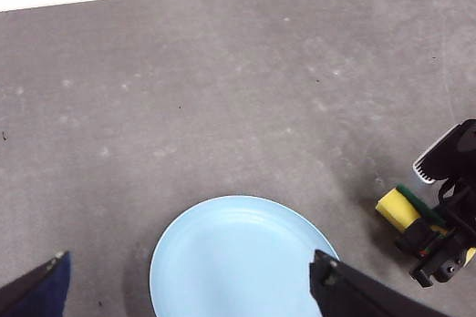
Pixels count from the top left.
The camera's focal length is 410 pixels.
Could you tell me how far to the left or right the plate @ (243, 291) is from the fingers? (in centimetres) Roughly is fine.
Right by 5 cm
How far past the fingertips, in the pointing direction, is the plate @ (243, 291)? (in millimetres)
252 mm
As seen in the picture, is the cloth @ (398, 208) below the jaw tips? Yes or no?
No
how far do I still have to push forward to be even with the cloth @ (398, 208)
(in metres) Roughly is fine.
0.31 m
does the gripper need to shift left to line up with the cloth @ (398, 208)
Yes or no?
No
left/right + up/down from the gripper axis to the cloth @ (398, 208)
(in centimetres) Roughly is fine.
Right by 23 cm; down by 12 cm
